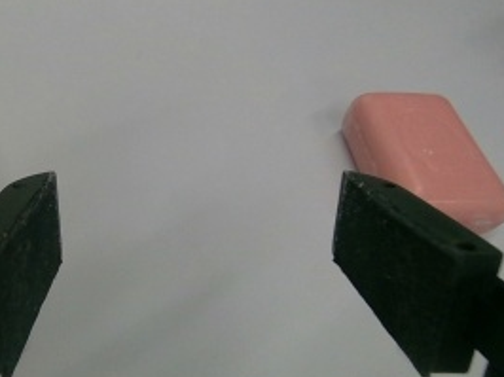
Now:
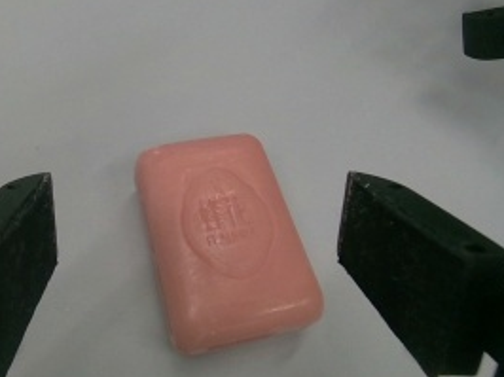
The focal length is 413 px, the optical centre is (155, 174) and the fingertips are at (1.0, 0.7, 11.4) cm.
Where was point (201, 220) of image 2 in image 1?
[412, 139]
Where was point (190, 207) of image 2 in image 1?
[403, 129]
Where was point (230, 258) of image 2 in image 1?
[437, 163]
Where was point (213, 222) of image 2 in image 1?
[421, 141]
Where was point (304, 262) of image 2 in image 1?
[493, 174]
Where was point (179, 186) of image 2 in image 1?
[393, 116]
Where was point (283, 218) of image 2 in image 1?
[473, 147]
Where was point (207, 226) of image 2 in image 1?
[417, 142]
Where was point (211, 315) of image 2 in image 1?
[432, 193]
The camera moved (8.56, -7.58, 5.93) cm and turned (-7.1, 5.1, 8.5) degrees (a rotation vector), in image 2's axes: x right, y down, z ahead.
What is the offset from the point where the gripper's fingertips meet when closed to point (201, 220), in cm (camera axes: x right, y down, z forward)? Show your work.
Same point in image 1: (412, 139)
Lens distortion: small
Corrected for the turn = (412, 139) rotated by (7.1, -5.1, -8.5) degrees = (358, 55)
Shift in y = 55 - 220 = -165 px
Pixels from centre = 55 - 174 = -119 px
Depth = (focal length * move down - pixels from centre * move ahead) / shift = (413 * (-7.58) - (-119) * 5.93) / (-165) = (-3130.54 - (-705.67)) / (-165) = -2424.87 / (-165) = 14.7 cm
Right of the camera = (x - centre x) * depth / focal length = (201 - 155) * 14.7 / 413 = 1.6 cm
Down from the camera = (y - centre y) * depth / focal length = (220 - 174) * 14.7 / 413 = 1.6 cm
From the fingertips = (right, down, depth) - fingertips = (1.6, 1.6, 14.7) - (1.0, 0.7, 11.4) = (0.6, 0.9, 3.3) cm
Between the fingers? no
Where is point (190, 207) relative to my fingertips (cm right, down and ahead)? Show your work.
Same point in image 1: (403, 129)
Lens distortion: small
Corrected for the turn = (403, 129) rotated by (7.1, -5.1, -8.5) degrees = (348, 47)
Shift in y = 47 - 207 = -160 px
Pixels from centre = 47 - 174 = -127 px
Depth = (focal length * move down - pixels from centre * move ahead) / shift = (413 * (-7.58) - (-127) * 5.93) / (-160) = (-3130.54 - (-753.11)) / (-160) = -2377.43 / (-160) = 14.9 cm
Right of the camera = (x - centre x) * depth / focal length = (190 - 155) * 14.9 / 413 = 1.3 cm
Down from the camera = (y - centre y) * depth / focal length = (207 - 174) * 14.9 / 413 = 1.2 cm
From the fingertips = (right, down, depth) - fingertips = (1.3, 1.2, 14.9) - (1.0, 0.7, 11.4) = (0.3, 0.5, 3.5) cm
Between the fingers? no
